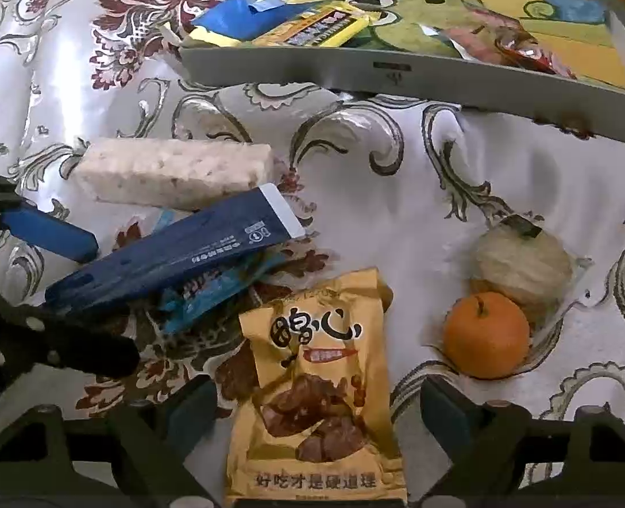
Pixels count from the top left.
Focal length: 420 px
i need the depth for the red-and-silver wrapper at <504, 39>
Answer in metres. Answer in a sentence. Measured from the camera, the red-and-silver wrapper at <504, 39> is 0.244 metres away.
Seen from the camera, which is farther off, the pouch at <320, 390> or pixel <197, 269>? Answer in a sentence. Ranking the pouch at <320, 390> and pixel <197, 269> by depth, the farther comes out as pixel <197, 269>.
Tell me: the orange at <486, 335> or the yellow bar at <314, 28>, which is nearer the camera? Answer in a sentence. Between the orange at <486, 335> and the yellow bar at <314, 28>, the one more in the foreground is the orange.
Distance of the pale wrapped ball at <524, 266> from camera < 0.08 metres? Reply YES or NO. NO
Measure the orange at <486, 335> to the pale wrapped ball at <524, 266>, straight line. Answer in metres. Answer in a sentence. The distance of the orange at <486, 335> from the pale wrapped ball at <524, 266> is about 0.043 metres.
So how far away from us is pixel <351, 465> in this picture in metres? Answer in a sentence. Measured from the camera, pixel <351, 465> is 0.134 metres away.
So which is further, pixel <380, 137> or pixel <108, 25>? Answer in a sentence. Of the pair pixel <380, 137> and pixel <108, 25>, the one farther out is pixel <108, 25>.
